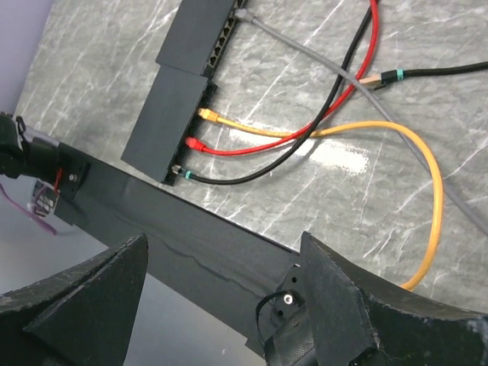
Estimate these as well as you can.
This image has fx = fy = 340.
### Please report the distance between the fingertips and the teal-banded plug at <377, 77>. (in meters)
I estimate 0.295 m.

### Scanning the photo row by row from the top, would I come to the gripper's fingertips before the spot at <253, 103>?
No.

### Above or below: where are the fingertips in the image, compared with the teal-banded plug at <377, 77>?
In the image, the fingertips are below the teal-banded plug at <377, 77>.

